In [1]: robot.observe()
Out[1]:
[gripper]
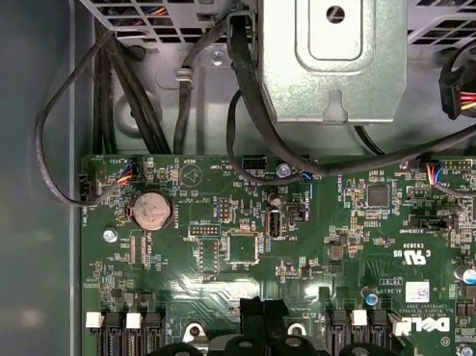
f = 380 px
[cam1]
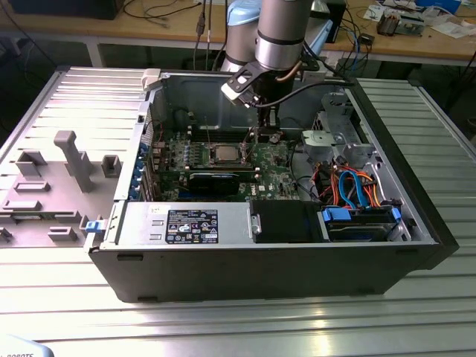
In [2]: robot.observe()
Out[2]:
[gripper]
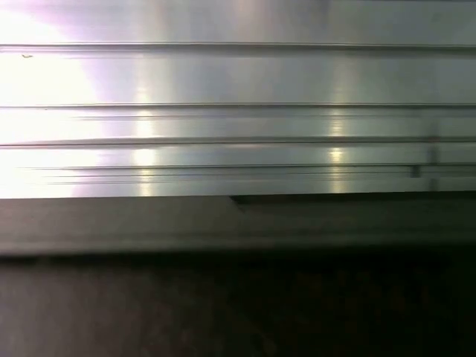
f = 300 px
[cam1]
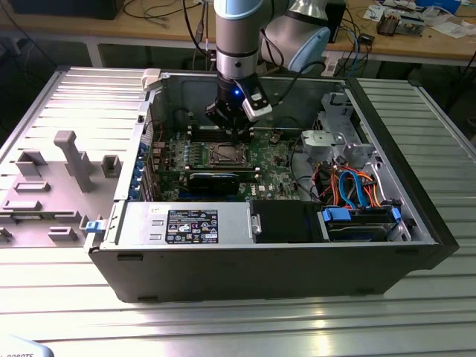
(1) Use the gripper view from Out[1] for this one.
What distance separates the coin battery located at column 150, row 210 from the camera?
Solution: Around 20.3 centimetres.
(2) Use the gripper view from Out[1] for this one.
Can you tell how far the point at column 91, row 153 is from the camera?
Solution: It's 21.7 centimetres away.
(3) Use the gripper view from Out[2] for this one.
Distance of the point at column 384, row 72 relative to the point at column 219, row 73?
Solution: roughly 11.2 centimetres
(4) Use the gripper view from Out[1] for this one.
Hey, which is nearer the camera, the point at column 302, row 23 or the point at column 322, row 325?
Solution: The point at column 302, row 23.
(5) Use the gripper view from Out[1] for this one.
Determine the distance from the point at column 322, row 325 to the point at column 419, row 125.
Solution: Around 12.7 centimetres.
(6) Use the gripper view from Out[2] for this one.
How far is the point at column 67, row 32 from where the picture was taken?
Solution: 18.5 centimetres from the camera.
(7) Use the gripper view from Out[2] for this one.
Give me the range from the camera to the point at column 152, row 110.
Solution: Around 19.6 centimetres.
